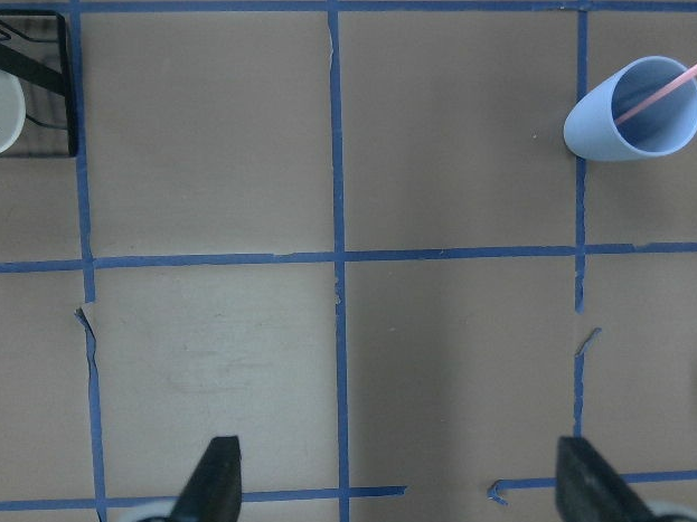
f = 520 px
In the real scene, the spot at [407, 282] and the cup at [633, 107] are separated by 261 millimetres, point to point.
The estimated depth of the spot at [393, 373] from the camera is 518 millimetres.
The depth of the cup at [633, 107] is 465 millimetres.
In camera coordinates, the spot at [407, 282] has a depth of 512 millimetres.
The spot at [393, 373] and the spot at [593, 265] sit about 229 millimetres from each other.
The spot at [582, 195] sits 512 millimetres from the camera.
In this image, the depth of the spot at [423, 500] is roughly 527 millimetres.
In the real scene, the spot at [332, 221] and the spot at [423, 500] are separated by 298 millimetres, point to point.
